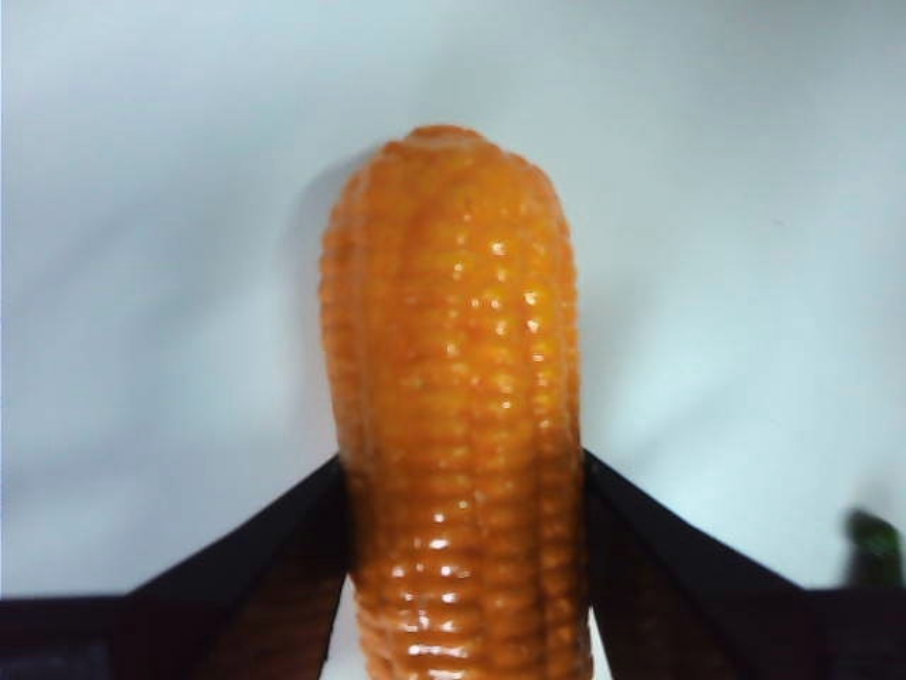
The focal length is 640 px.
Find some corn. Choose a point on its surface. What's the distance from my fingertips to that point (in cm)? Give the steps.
Where the fingertips would meet: pixel (463, 470), depth: about 13.3 cm
Corn: pixel (453, 425), depth: about 10.1 cm
Forward = object depth - fingertip depth = 10.1 - 13.3 = -3.2 cm
Right of the fingertips: about -0.2 cm
Down from the fingertips: about -1.3 cm
Total distance = sqrt(forward^2 + right^2 + down^2) = sqrt((-3.2)^2 + (-0.2)^2 + (-1.3)^2) = 3.5 cm
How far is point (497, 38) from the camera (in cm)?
16.7
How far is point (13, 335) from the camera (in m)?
0.151
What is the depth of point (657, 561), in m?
0.087
